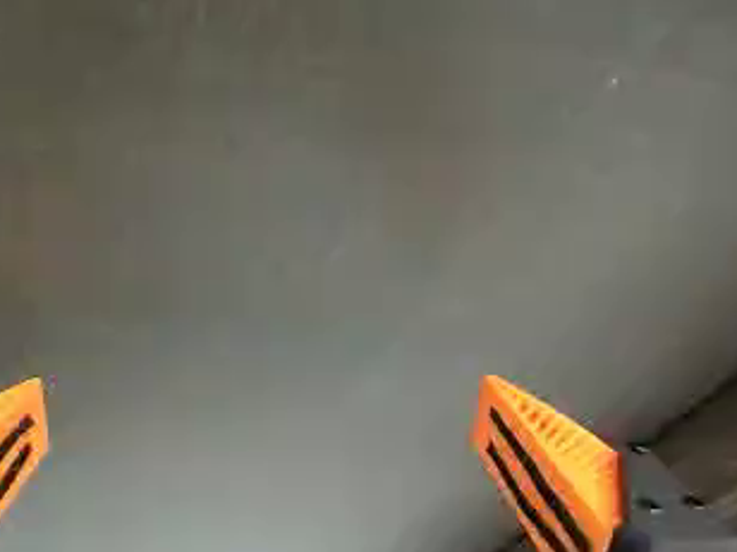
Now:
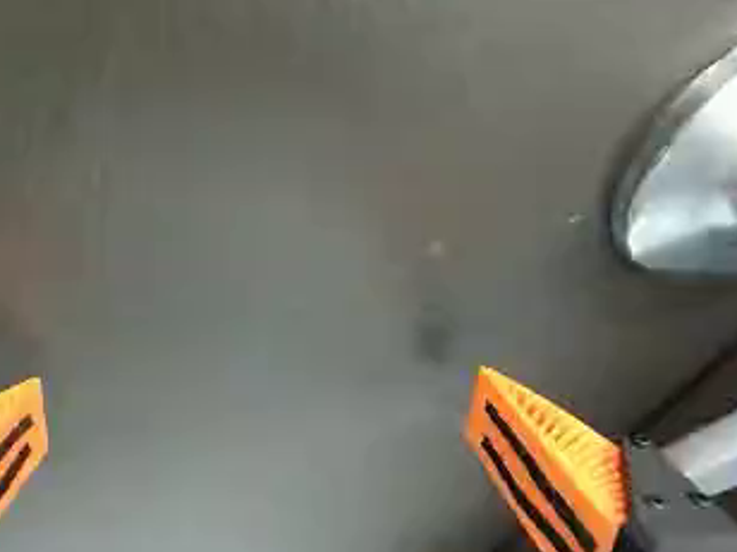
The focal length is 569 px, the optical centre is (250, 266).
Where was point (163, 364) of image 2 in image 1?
[283, 204]
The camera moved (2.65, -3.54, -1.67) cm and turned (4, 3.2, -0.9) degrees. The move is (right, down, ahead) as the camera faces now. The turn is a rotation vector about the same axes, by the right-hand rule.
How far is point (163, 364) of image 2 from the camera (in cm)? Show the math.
Same point in image 1: (283, 204)
Lens distortion: small
Without the rotation = (283, 204) rotated by (-4, -3.2, 0.9) degrees = (252, 244)
Disparity in y = 244 - 364 = -120 px
Pixels from centre = 244 - 266 = -22 px
Depth = (focal length * move down - pixels from centre * move ahead) / disparity = (569 * (-3.54) - (-22) * (-1.67)) / (-120) = (-2014.26 - 36.74) / (-120) = -2051 / (-120) = 17.1 cm
